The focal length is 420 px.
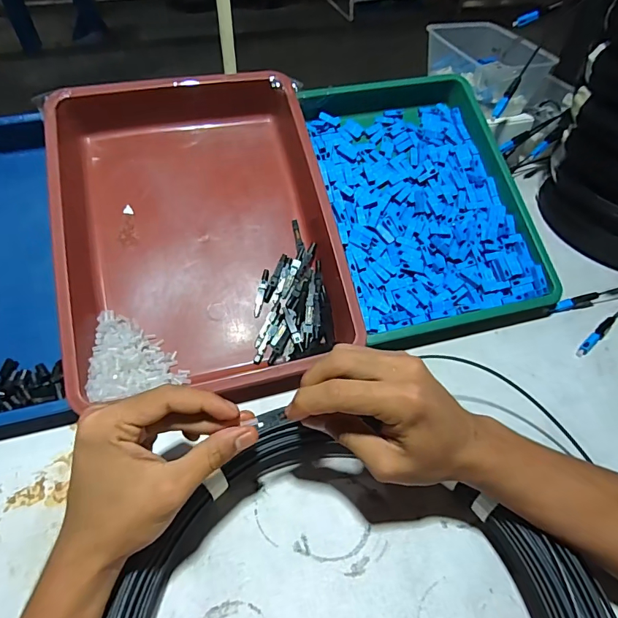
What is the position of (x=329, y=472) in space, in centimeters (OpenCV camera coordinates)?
(1.7, 13.8, 35.1)

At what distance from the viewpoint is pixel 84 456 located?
236 millimetres

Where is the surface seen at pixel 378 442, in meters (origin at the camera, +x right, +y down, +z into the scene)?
(0.044, 0.084, 0.262)

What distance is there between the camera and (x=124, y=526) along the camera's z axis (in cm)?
23.3

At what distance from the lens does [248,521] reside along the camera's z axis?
32.7 centimetres

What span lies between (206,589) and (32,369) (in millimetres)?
256

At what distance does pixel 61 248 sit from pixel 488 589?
0.445 m

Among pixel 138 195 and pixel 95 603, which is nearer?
pixel 95 603

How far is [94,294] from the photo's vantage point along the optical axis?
0.420 metres

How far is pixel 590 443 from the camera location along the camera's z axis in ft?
1.202

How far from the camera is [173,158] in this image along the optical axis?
488 millimetres

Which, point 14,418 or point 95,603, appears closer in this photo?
point 95,603

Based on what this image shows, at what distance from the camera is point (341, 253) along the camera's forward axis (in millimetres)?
422

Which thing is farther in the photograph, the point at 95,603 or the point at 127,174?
the point at 127,174

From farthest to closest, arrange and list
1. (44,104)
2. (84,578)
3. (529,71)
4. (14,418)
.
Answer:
(529,71) → (44,104) → (14,418) → (84,578)

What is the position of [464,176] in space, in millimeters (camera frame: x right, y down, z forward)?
(187, -160, 505)

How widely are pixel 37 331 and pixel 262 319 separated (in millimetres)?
222

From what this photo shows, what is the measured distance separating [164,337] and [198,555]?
0.658 ft

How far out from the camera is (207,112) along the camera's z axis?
0.512 meters

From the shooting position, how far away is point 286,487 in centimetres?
34.4

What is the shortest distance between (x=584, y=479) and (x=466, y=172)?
367 mm

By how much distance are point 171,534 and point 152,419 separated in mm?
99

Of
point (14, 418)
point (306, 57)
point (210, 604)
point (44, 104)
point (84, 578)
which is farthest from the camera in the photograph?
point (306, 57)
